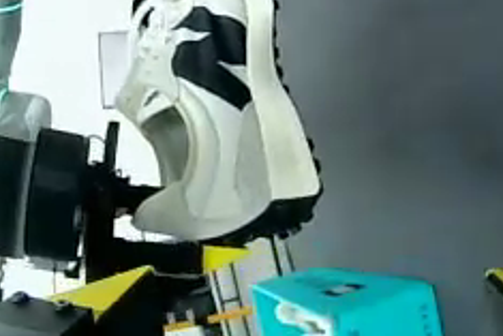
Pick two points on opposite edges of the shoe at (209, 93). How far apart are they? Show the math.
Real span ≈ 12.5 cm
Endpoints: (119, 106), (282, 83)
Span in pixels = √((282 - 119)² + (106 - 83)²) = 165 px
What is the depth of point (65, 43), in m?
3.157
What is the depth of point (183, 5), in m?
0.354
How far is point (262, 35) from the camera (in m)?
0.348
